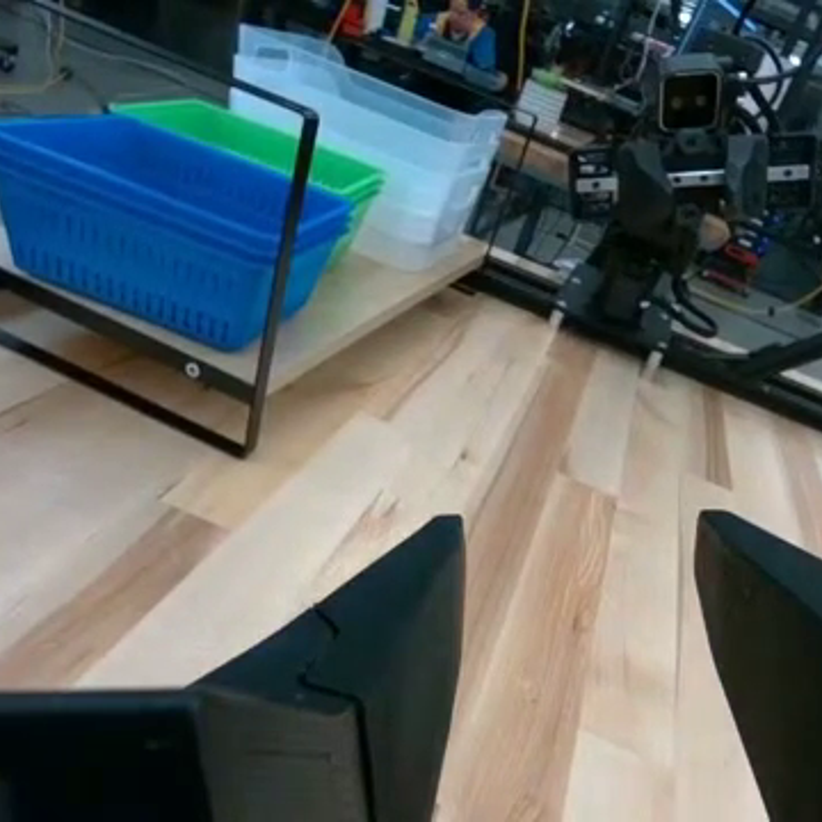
Relative to the jaws and in their own frame, the blue basket @ column 142, row 213 is 186 mm to the left, 28 mm up and 263 mm forward.
